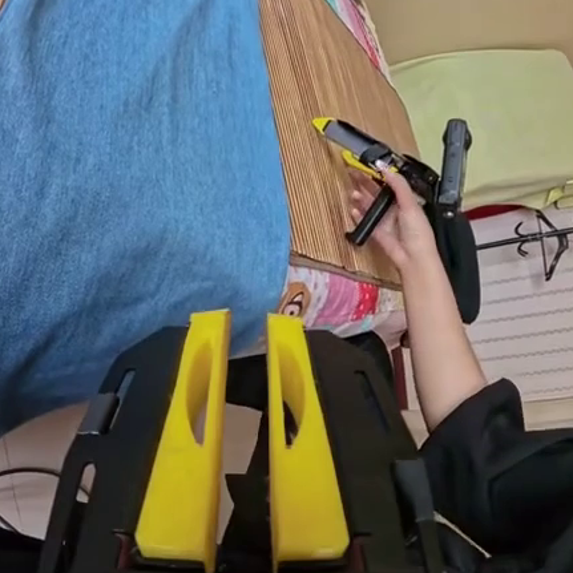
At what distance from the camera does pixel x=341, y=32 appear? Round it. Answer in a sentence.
I'd say 0.9 meters.

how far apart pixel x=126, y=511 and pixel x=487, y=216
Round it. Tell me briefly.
Best guess: 2.5 meters.

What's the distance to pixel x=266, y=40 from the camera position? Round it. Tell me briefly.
About 0.5 meters.

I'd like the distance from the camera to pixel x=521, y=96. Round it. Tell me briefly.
1.7 meters or so.

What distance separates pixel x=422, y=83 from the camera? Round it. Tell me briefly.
1.9 meters, roughly.

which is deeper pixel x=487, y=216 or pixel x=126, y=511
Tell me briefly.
Pixel x=487, y=216, I'd say.

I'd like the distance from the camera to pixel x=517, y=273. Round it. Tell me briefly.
Roughly 2.1 meters.

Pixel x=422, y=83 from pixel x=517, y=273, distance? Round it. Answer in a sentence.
It's about 1.3 meters.

